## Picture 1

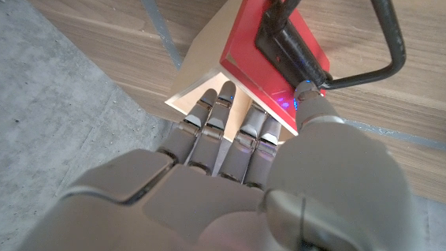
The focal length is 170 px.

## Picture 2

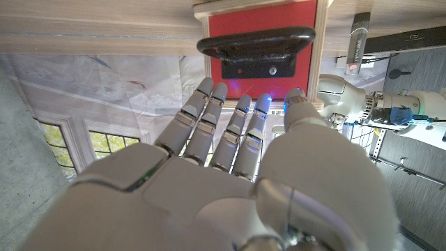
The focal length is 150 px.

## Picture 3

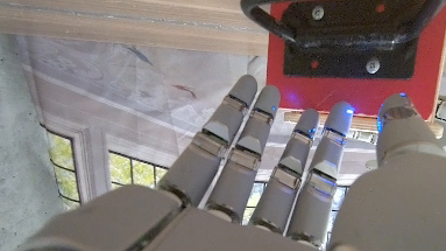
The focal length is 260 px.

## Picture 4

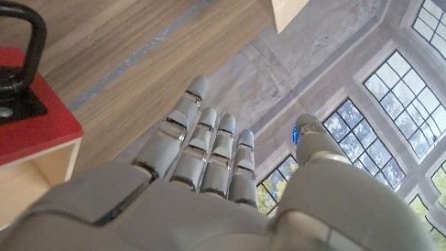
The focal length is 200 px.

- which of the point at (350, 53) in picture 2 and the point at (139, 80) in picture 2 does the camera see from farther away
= point at (139, 80) in picture 2
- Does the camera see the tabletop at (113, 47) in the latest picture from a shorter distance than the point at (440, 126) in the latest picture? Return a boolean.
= True
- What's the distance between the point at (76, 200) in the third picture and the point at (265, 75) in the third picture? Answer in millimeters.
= 559
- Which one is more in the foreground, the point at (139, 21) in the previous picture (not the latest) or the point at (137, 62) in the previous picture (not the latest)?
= point at (139, 21) in the previous picture (not the latest)
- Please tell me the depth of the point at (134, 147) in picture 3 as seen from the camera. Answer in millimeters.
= 689
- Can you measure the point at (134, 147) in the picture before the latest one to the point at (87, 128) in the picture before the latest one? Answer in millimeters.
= 108
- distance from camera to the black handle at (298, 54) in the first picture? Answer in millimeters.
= 131
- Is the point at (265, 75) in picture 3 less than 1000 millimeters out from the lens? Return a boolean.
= True
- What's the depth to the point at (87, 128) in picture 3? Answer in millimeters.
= 696
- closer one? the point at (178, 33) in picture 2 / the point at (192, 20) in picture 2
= point at (192, 20) in picture 2
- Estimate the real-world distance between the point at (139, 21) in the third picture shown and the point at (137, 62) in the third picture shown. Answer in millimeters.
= 248
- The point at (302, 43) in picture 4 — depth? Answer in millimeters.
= 618
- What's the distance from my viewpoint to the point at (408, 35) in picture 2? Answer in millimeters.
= 319
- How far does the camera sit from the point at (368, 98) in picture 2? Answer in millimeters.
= 275
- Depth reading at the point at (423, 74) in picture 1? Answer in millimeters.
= 156
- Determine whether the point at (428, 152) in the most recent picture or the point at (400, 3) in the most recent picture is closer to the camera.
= point at (428, 152) in the most recent picture
